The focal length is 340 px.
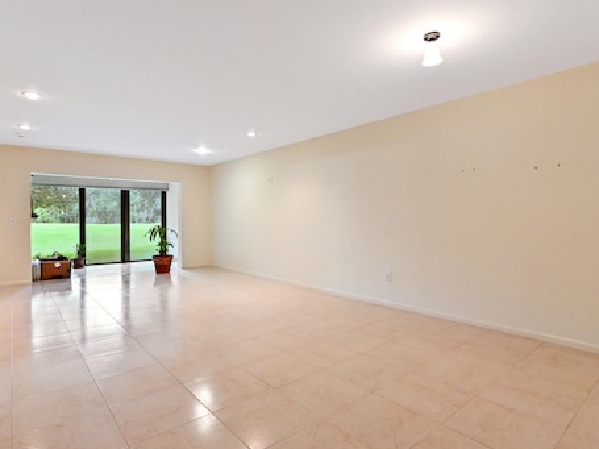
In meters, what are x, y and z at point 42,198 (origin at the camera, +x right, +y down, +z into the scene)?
(-6.24, -0.64, 7.94)

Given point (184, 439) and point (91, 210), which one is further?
point (91, 210)

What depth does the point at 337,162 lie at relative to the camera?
511cm

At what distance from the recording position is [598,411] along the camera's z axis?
2145mm

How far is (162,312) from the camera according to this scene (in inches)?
164

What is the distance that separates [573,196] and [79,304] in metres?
5.79

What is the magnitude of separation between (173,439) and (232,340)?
57.1 inches

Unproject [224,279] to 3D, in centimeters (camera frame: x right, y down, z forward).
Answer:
(-145, 106, 640)

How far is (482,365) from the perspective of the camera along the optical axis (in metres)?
2.76

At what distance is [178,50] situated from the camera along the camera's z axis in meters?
2.57

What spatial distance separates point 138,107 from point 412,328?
12.9 feet

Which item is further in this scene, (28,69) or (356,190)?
(356,190)

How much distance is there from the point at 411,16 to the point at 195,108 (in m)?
2.59

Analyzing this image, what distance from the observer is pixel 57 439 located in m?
1.78

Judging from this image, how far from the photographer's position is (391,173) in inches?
174

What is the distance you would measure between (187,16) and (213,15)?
0.57ft

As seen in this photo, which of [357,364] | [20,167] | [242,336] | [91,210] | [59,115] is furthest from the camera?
[91,210]

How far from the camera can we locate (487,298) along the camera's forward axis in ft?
11.8

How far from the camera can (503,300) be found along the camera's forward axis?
3.49 m

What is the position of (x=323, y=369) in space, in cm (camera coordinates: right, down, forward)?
(18, 114, 267)

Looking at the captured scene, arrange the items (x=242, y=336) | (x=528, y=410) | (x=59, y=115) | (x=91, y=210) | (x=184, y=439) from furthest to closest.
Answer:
(x=91, y=210) > (x=59, y=115) > (x=242, y=336) > (x=528, y=410) > (x=184, y=439)

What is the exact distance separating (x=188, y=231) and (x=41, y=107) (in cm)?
435

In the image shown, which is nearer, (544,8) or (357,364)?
(544,8)
